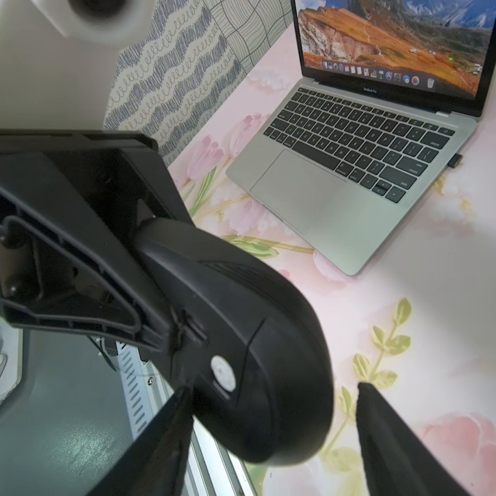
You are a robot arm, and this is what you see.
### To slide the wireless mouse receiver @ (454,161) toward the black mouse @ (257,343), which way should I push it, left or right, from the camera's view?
left

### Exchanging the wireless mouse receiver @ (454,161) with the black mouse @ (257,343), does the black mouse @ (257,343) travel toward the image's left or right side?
right

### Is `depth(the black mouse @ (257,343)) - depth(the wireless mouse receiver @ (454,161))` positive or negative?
negative

